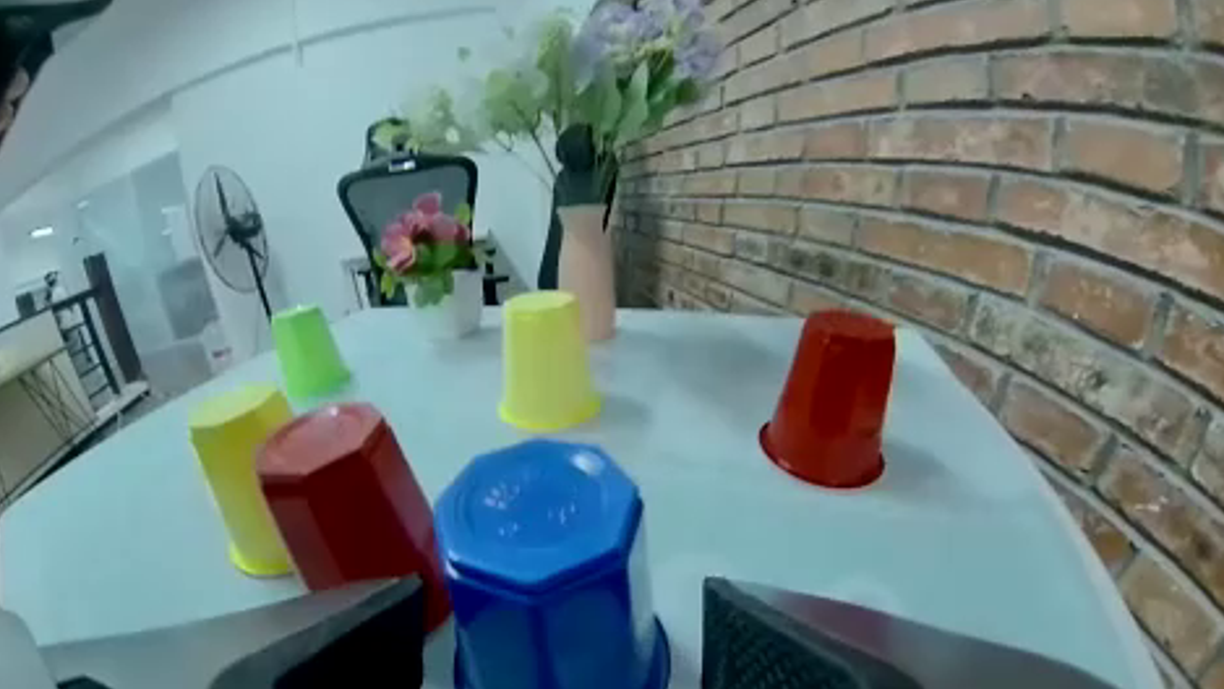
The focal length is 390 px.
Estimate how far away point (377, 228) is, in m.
1.376
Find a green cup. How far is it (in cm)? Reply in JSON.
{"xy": [311, 366], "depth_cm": 33.2}
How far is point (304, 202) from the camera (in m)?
2.146
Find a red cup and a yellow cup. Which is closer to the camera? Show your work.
Red cup: at (823, 431), depth ≈ 17.3 cm
Yellow cup: at (544, 377), depth ≈ 24.4 cm
Comparison: 17.3 < 24.4
Closer: red cup
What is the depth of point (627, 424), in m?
0.250
